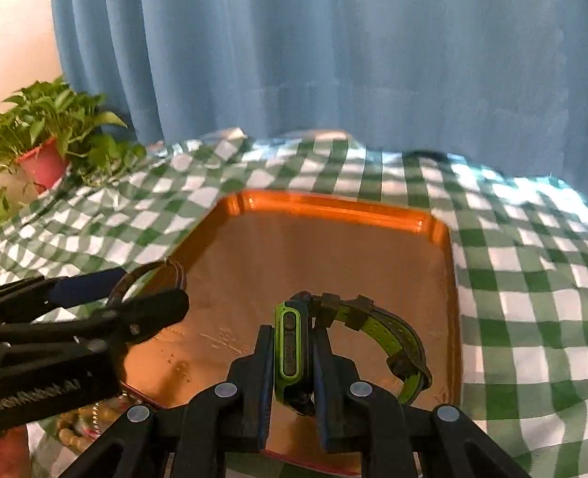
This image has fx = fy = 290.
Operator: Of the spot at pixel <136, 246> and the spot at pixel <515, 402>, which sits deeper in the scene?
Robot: The spot at pixel <136, 246>
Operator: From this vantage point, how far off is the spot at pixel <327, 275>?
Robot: 244 millimeters
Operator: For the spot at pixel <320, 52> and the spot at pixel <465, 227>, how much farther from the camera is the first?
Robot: 140 millimeters
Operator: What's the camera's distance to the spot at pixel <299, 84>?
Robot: 445 millimeters
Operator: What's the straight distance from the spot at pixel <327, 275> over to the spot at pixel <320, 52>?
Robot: 383 millimeters
